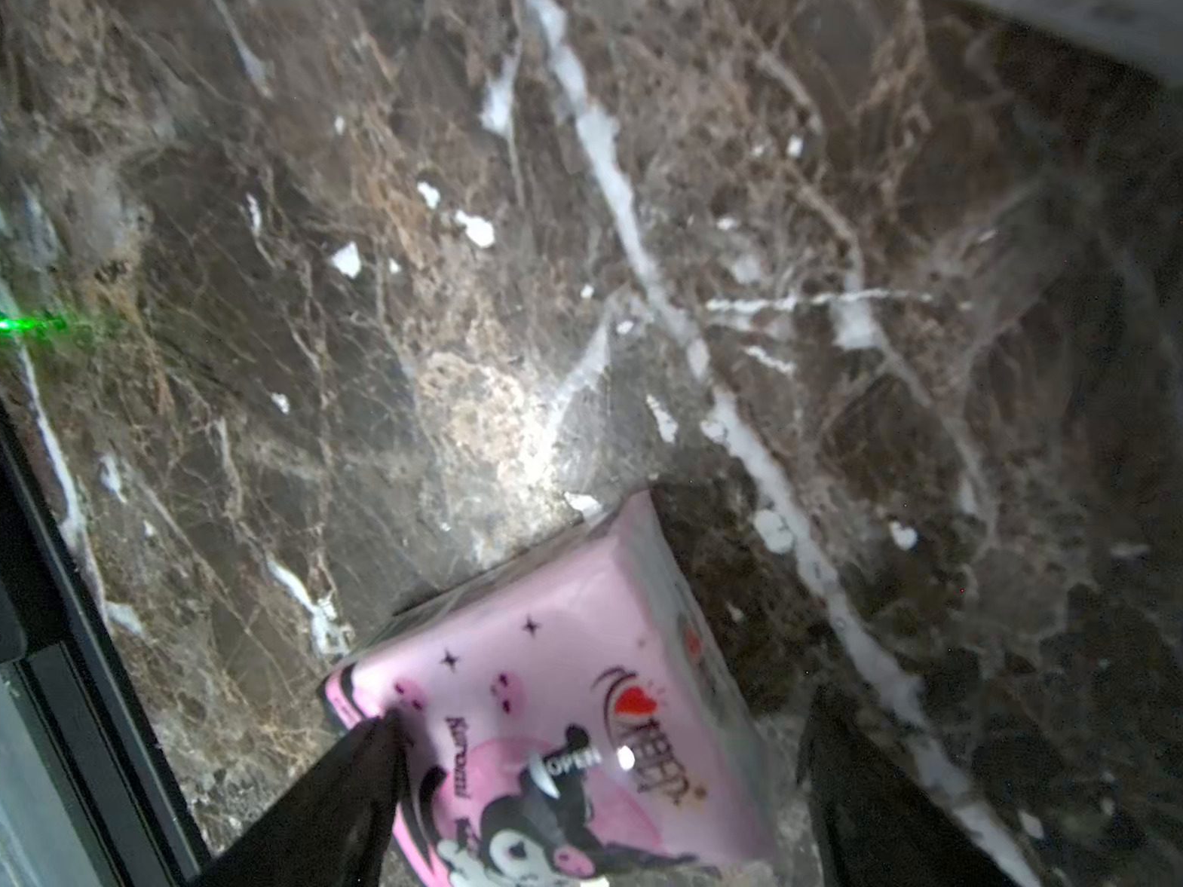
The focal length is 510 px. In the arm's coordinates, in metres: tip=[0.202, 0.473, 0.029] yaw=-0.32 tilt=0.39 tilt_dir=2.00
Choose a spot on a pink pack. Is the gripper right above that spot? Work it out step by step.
Pink pack: at (586, 760)
Spot straight below the gripper: (600, 734)
Offset right in the picture ≈ 0.002 m
Offset up in the picture ≈ 0.007 m, after correcting for the viewing angle (in raw pixels, the point is below the landing spot)
Picture right, in the arm's axes = (cos(yaw), sin(yaw)) = (cos(-0.32), sin(-0.32)) = (0.949, -0.315)
Picture up, in the arm's axes = (-sin(yaw), cos(yaw)) = (0.315, 0.949)
Move = offset right × picture right + offset up × picture up = 0.002 × (0.949, -0.315) + 0.007 × (0.315, 0.949) = (0.004, 0.006) m
Target = tip + move = (0.202, 0.473) + (0.004, 0.006) = (0.206, 0.479) m
Distance to move = √(0.004² + 0.006²) = 0.007 m
Lined up (within 0.02 m)? 0.007 < 0.02, so yes
